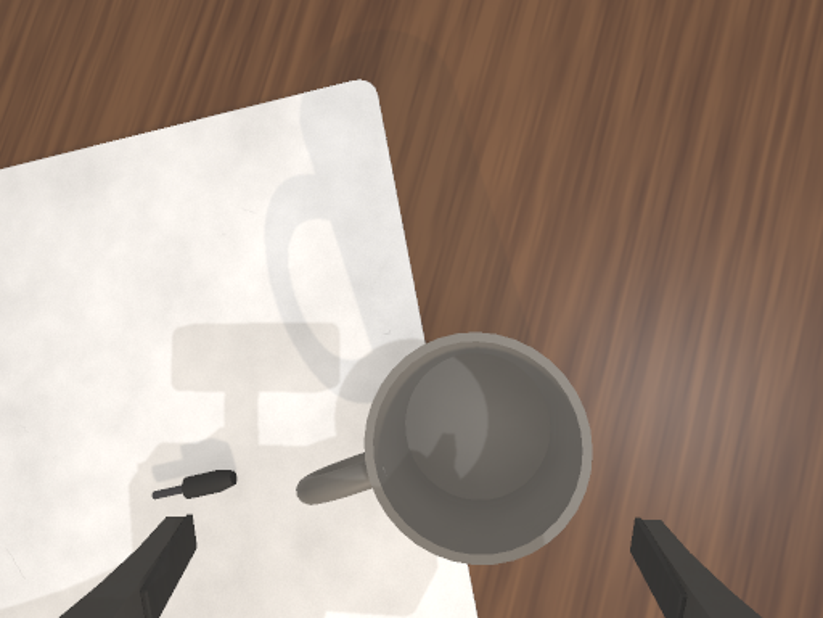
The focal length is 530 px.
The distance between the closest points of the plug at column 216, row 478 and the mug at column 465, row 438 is 2 inches.
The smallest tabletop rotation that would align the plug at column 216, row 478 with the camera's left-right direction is 13 deg.
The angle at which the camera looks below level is 79 deg.
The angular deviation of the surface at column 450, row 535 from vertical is 0 deg.
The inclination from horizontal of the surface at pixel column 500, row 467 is 0 deg.
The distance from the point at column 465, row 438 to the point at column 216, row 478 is 5 inches.
